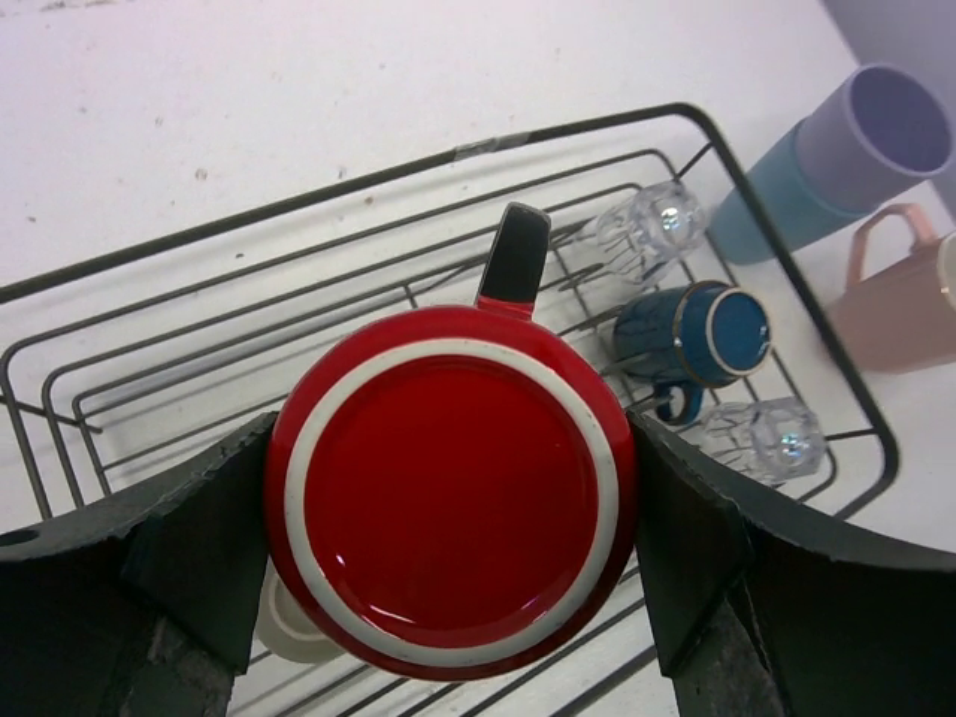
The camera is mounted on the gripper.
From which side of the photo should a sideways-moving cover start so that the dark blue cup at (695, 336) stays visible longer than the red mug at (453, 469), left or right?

Left

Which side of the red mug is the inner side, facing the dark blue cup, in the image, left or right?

Right

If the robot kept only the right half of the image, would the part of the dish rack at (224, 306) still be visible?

No

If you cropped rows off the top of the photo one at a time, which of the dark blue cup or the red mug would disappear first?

The dark blue cup

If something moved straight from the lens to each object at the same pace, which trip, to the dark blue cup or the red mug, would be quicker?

The red mug

